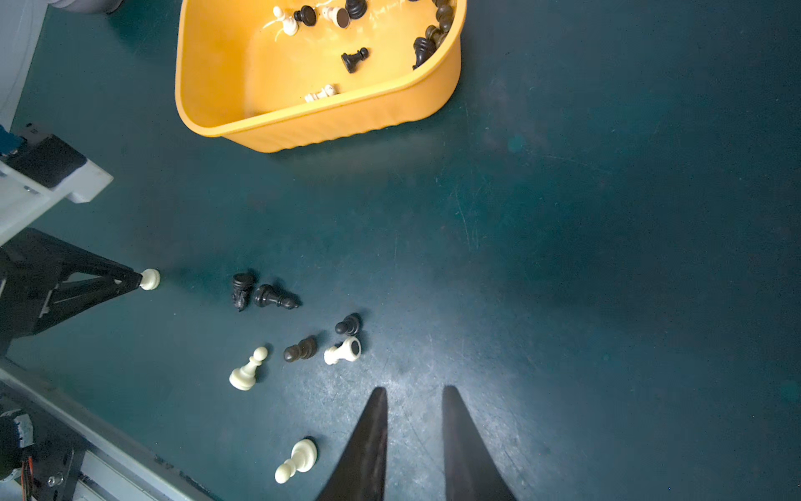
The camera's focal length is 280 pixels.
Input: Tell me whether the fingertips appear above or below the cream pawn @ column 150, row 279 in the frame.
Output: below
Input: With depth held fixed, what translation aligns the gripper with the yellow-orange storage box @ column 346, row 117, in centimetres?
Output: left: 4.7 and up: 7.4
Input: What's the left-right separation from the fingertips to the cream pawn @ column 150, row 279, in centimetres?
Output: left: 28.3
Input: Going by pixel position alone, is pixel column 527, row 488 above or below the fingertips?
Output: below
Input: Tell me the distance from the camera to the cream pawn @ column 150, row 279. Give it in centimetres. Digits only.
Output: 30.9
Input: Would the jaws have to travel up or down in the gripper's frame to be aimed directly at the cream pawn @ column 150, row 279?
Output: down
